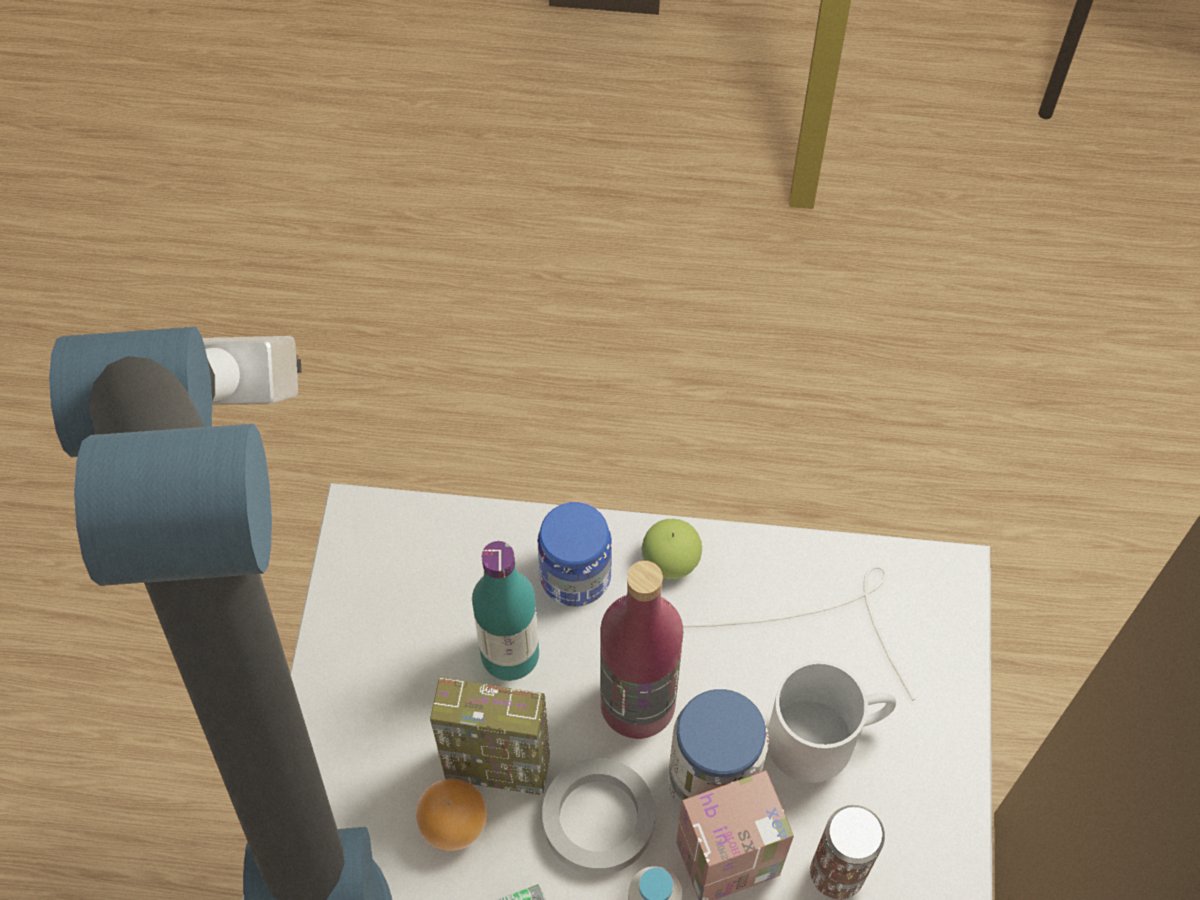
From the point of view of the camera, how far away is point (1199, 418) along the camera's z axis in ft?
9.524

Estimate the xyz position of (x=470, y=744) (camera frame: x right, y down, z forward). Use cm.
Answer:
(-11.9, 27.0, 153.7)

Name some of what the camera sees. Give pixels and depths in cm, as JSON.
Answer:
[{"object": "box", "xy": [491, 735], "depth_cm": 150.5}]

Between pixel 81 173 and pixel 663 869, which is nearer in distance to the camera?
pixel 663 869

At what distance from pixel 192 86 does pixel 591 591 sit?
1.944 meters

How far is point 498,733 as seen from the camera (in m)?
1.498

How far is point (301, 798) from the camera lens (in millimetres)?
1310

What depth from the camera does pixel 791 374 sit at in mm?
2947

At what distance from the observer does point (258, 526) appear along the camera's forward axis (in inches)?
41.14

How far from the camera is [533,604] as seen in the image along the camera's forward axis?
5.204 ft

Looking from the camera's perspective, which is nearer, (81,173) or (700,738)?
(700,738)

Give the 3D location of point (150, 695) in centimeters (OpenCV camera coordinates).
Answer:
(-71.2, 38.9, 265.9)

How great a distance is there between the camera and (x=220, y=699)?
116.9cm

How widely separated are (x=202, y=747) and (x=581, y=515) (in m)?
1.190

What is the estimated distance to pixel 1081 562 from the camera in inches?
109.05

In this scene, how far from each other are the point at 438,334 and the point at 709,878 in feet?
5.386

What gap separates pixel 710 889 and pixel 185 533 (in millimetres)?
730
